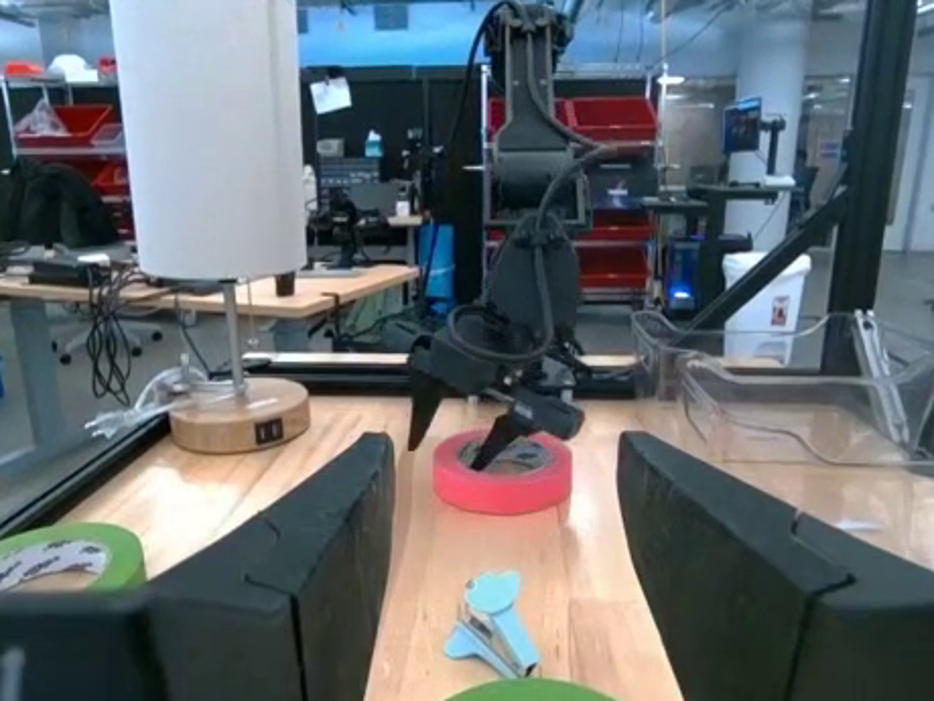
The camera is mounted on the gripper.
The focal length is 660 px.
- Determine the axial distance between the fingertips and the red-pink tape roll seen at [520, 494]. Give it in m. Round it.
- 0.35m
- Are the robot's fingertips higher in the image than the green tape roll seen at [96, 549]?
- yes
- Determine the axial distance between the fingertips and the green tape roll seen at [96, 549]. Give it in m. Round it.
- 0.26m
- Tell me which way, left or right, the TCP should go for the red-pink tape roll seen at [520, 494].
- right
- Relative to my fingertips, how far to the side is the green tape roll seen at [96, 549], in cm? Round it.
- 25cm left
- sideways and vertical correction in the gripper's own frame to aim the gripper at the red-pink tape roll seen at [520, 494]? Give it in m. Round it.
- 0.04m right, then 0.22m down
